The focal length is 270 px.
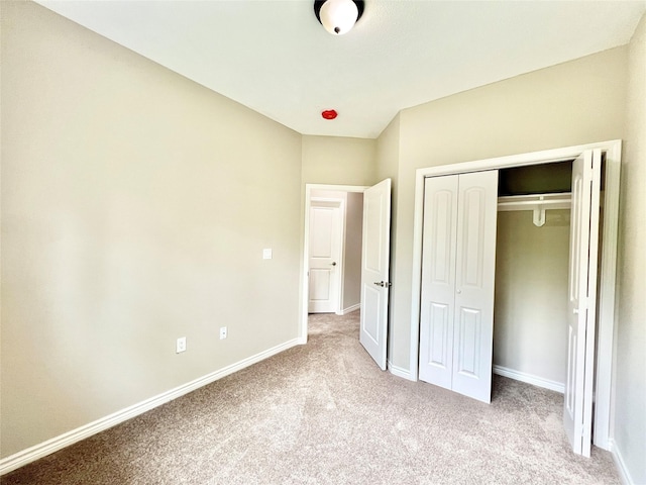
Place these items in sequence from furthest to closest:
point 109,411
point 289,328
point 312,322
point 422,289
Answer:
point 312,322, point 289,328, point 422,289, point 109,411

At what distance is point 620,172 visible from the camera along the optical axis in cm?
165

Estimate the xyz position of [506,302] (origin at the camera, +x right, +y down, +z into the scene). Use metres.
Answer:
(1.83, 0.60, 2.68)

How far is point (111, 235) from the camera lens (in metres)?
1.80

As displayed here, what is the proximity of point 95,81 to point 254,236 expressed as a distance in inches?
63.8

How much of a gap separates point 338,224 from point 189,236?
9.21ft

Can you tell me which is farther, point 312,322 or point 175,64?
point 312,322

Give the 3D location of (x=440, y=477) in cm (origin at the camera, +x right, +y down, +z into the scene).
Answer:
(65, 131, 149)

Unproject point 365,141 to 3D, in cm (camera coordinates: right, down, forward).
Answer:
(53, -123, 330)

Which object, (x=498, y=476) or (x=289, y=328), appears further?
(x=289, y=328)

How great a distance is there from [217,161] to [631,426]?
327cm

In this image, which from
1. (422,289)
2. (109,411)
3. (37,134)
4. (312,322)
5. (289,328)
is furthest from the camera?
(312,322)

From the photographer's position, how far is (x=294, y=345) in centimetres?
328

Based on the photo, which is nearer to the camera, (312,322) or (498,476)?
(498,476)

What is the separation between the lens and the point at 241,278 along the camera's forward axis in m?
2.68

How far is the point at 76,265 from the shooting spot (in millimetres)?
1666

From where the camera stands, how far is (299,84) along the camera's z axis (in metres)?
2.20

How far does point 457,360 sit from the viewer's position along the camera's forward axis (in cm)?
234

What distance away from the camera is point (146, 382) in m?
2.02

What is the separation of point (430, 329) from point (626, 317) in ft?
4.10

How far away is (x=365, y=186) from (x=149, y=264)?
7.84ft

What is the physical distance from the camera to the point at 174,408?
205cm

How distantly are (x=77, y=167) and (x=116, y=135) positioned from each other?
318 mm
